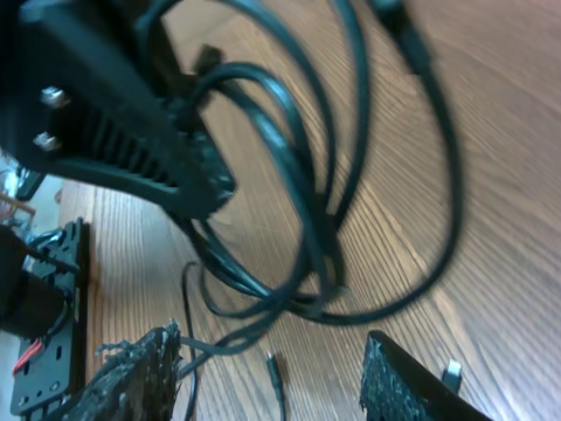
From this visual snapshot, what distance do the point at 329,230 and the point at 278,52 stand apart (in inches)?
24.39

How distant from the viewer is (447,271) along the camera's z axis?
34.3cm

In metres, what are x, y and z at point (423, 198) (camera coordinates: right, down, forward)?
(0.149, -0.013, 0.395)

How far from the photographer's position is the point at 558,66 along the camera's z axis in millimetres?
439

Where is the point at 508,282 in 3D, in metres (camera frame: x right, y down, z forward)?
(0.193, 0.061, 0.321)

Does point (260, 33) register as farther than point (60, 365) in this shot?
Yes

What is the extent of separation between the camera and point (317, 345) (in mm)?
343

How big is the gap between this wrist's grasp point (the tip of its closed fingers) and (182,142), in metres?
0.072

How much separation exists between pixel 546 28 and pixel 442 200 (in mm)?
295

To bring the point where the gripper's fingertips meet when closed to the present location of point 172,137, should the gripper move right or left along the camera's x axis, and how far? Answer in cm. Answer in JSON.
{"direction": "left", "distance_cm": 3.4}

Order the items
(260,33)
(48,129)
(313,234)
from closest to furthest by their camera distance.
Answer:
(313,234) < (48,129) < (260,33)

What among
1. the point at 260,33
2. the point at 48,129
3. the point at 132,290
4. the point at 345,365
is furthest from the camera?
the point at 260,33

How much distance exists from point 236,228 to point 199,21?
1.904 ft

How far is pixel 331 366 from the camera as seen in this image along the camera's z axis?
1.077 feet

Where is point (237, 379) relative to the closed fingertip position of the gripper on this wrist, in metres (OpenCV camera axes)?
(-0.038, 0.121, 0.253)

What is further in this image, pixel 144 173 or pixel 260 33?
pixel 260 33

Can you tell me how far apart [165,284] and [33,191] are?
2.568m

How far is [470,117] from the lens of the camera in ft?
1.433

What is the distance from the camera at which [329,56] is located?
602 millimetres

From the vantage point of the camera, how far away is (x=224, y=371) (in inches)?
14.03

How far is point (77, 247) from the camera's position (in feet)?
1.633

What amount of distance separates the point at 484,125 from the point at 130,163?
0.410 meters

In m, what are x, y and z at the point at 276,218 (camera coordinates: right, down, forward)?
(-0.005, 0.009, 0.445)

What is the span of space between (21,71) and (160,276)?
0.364m

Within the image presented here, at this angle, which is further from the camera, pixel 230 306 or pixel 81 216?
pixel 81 216

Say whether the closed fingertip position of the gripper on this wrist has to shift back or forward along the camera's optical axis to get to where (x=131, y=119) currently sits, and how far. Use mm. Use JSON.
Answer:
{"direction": "forward", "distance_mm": 23}

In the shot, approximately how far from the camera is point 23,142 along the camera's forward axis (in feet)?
0.430
